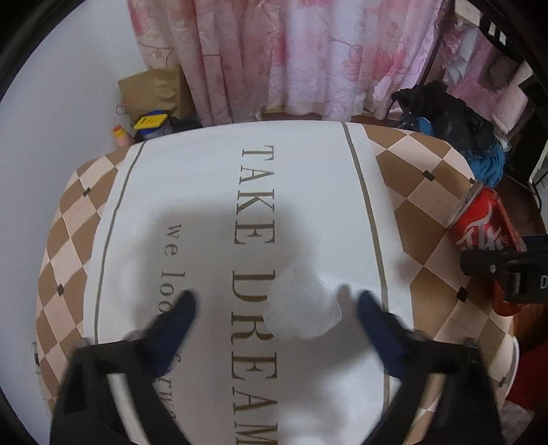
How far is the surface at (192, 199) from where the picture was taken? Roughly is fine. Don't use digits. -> sixteen centimetres
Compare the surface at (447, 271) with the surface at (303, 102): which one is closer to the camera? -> the surface at (447, 271)
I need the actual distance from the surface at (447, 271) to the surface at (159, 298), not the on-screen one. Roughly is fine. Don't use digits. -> twenty-two centimetres
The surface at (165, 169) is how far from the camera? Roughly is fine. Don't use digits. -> seventeen centimetres
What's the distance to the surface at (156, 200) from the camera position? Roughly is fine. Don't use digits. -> sixteen centimetres
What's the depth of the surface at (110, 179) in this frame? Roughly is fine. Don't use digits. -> seventeen centimetres
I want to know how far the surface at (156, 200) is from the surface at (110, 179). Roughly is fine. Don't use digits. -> nine centimetres
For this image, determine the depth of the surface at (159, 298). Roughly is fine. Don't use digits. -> thirteen centimetres
